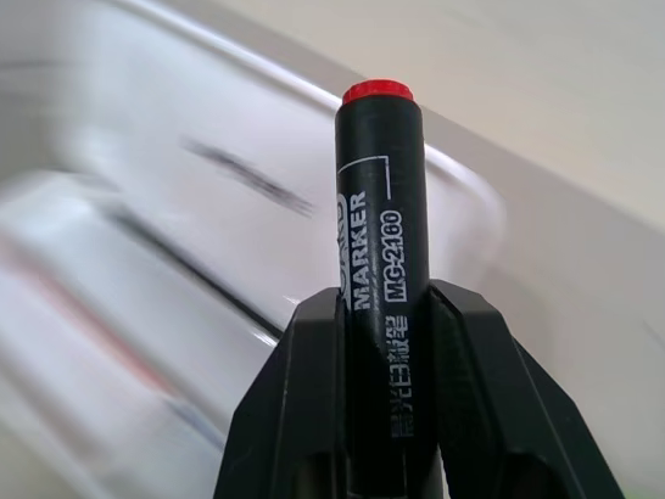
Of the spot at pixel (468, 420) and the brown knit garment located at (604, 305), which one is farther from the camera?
I can't find the brown knit garment in this picture.
